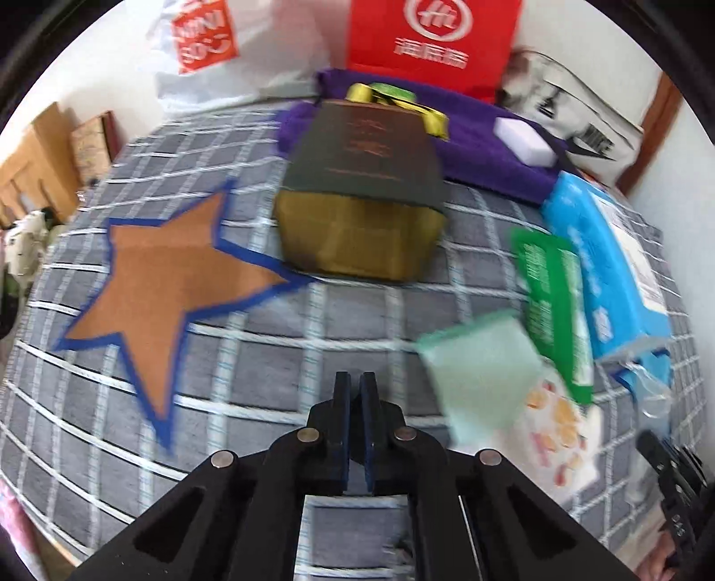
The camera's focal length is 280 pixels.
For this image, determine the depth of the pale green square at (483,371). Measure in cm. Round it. 12
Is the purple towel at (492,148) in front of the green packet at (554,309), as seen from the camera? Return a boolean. False
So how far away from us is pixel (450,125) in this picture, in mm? 273
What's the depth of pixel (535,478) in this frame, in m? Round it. 0.08
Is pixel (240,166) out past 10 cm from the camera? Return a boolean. True
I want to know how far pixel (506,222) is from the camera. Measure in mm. 199
